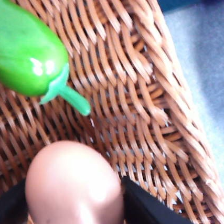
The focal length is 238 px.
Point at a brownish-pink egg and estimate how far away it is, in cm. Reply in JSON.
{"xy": [75, 196], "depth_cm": 8.9}
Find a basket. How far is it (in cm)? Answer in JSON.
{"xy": [140, 105], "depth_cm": 11.2}
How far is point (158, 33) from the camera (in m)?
0.10
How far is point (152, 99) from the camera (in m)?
0.11
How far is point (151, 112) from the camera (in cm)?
11.0
